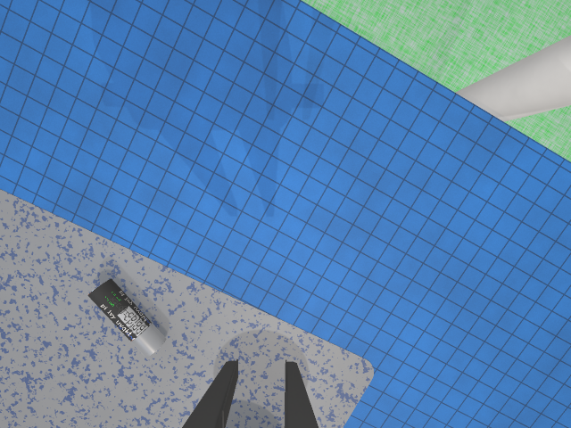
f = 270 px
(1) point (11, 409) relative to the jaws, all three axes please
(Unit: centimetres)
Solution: The fingertips will meet point (11, 409) after a gripper-frame move of 22.8 centimeters left, 11.9 centimeters down and 10.6 centimeters forward.
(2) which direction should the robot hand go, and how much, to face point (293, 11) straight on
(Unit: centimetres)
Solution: The gripper is lined up with point (293, 11) once it moves 1.5 centimeters right and 19.4 centimeters up.
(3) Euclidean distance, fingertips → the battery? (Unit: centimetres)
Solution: The distance from the fingertips to the battery is 14.2 centimeters.
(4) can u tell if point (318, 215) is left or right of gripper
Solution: For alignment with point (318, 215), the direction of travel is right.
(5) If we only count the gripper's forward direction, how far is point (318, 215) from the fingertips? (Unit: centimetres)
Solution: The forward distance from the fingertips along the gripper's pointing direction to point (318, 215) is 10.3 centimeters.
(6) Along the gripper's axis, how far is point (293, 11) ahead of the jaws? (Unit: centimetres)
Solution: Projected onto the approach axis, the distance from the fingertips to point (293, 11) comes to 9.9 centimeters.
